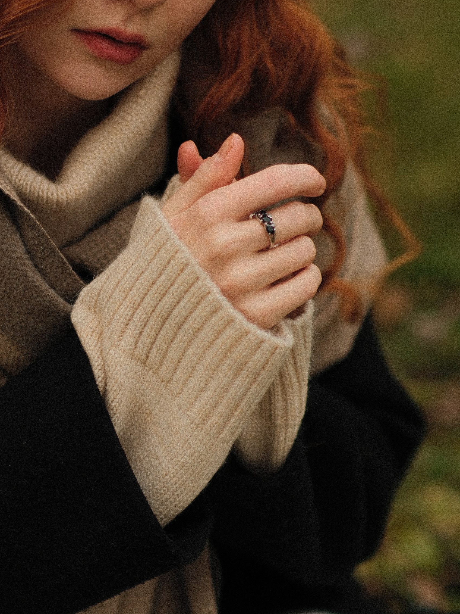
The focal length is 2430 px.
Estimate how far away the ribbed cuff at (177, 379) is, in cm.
116.0
